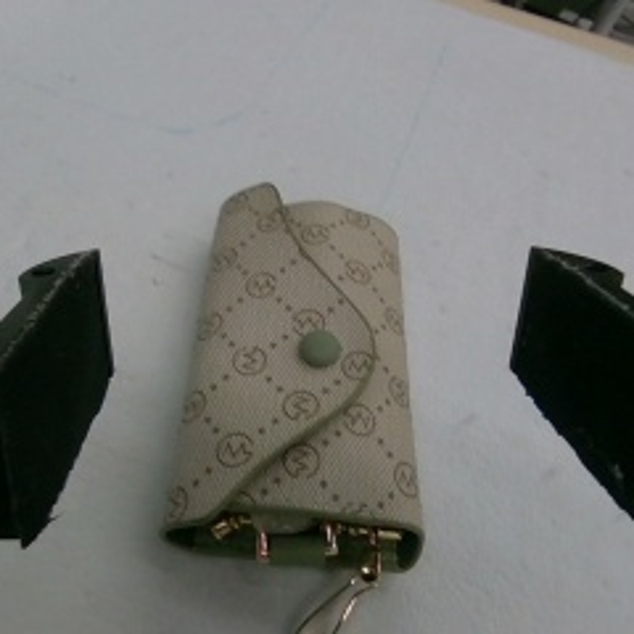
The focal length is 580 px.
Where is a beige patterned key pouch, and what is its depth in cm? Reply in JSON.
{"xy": [297, 482], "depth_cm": 13.0}
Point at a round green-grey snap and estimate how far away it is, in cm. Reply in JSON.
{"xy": [318, 350], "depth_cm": 14.1}
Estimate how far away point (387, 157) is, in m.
0.249
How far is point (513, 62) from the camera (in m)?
0.317
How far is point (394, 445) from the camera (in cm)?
14.0
